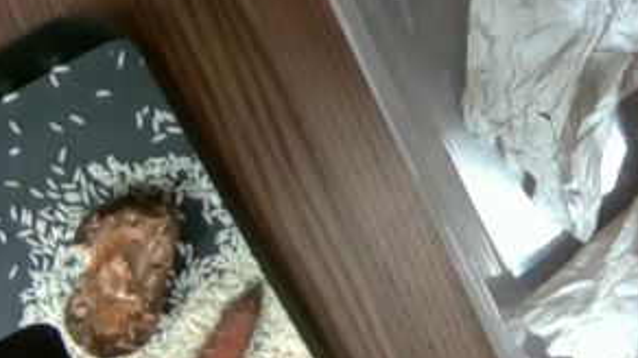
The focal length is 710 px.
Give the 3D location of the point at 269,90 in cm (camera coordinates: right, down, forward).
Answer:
(-2.0, -3.7, 30.2)

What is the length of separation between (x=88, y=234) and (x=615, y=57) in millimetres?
223

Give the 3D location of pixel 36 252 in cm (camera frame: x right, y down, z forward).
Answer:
(-11.9, 3.0, 32.3)

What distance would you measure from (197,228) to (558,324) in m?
0.154

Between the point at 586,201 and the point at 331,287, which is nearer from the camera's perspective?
the point at 586,201

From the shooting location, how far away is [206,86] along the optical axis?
0.304 metres

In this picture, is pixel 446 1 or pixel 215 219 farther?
pixel 215 219

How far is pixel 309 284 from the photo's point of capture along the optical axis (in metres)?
0.318

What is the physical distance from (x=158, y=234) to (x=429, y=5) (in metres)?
0.144

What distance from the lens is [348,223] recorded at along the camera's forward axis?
0.311 meters

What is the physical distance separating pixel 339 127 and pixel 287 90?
2.7 cm

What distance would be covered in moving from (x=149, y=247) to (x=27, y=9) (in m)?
0.111

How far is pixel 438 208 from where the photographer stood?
303mm

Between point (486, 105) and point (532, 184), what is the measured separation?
0.130 ft

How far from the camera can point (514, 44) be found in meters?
0.272

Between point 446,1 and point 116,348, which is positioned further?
point 116,348

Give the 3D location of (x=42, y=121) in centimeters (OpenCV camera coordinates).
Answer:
(-11.3, -2.5, 31.0)

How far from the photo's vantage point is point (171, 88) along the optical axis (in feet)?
1.003

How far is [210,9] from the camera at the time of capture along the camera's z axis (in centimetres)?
29.7

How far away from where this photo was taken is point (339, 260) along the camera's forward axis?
31.5 cm

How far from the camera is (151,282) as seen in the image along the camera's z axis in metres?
0.303
